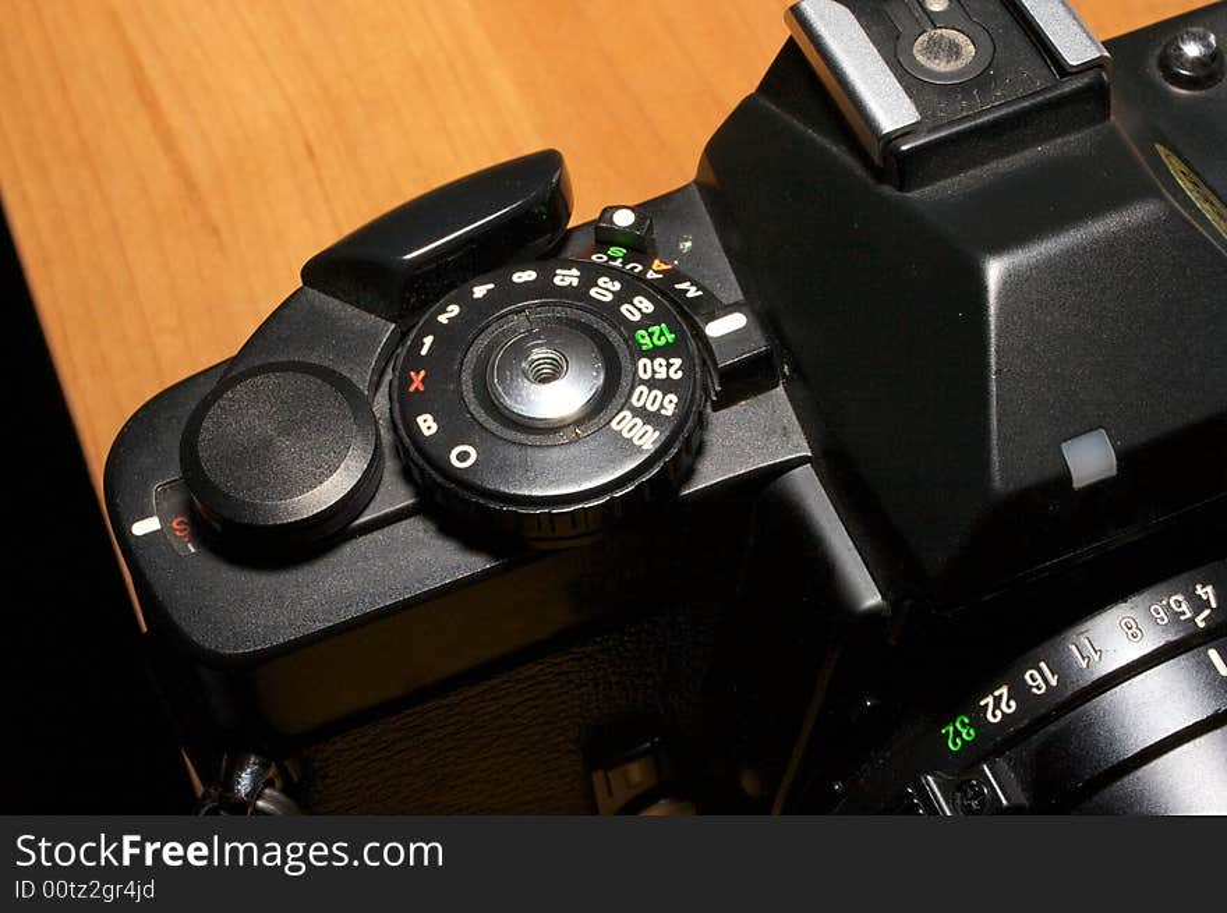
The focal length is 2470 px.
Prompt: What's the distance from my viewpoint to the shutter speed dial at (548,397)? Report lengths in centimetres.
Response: The depth is 19.0 centimetres.

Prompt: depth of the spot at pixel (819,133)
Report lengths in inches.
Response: 7.7 inches, roughly.

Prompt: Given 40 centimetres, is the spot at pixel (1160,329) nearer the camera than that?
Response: Yep.

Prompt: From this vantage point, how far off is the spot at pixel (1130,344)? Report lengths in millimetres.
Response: 185 millimetres or so.

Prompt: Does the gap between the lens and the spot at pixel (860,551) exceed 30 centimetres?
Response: Nope.

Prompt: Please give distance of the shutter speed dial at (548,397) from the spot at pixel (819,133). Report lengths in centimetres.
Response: I get 3.0 centimetres.

